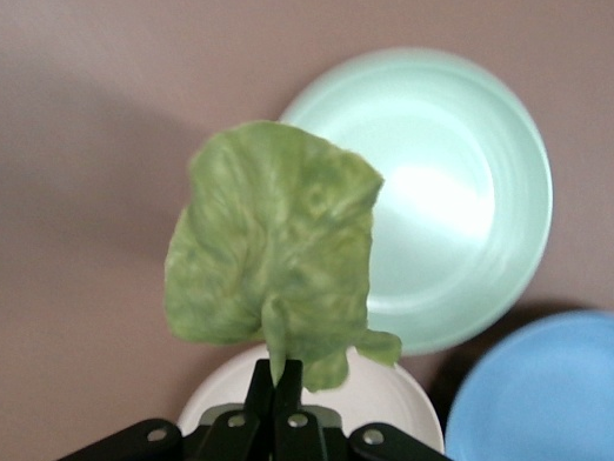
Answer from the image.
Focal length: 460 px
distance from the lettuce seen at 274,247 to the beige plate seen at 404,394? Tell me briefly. Around 0.240 meters, point to point.
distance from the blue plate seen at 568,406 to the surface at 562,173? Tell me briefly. Around 0.180 meters, point to point.
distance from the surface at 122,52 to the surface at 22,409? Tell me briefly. Around 0.266 meters, point to point.
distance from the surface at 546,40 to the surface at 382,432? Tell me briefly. Around 0.305 meters, point to point.
